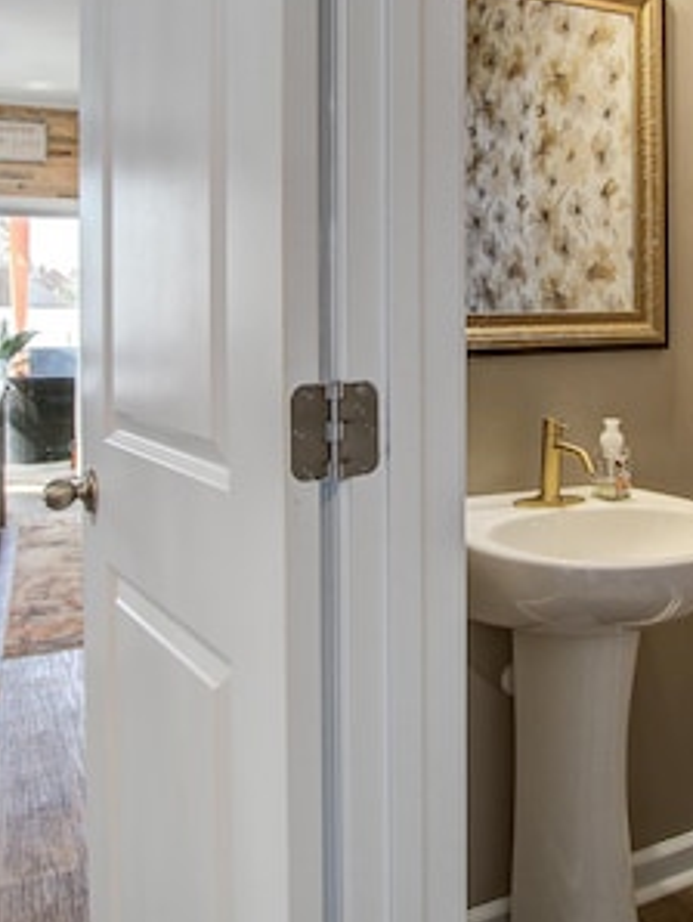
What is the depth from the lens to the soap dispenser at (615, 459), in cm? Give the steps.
Edge pixels: (618, 417), (610, 499)
True span parallel to the image plane ≈ 14.7 cm
Apparent span = √((618 - 610)² + (499 - 417)²) = 82 px
Focal length ≈ 950 px
Distance from the camera = focal length × true span / apparent span = 950 × 14.7 / 82 = 170.3 cm
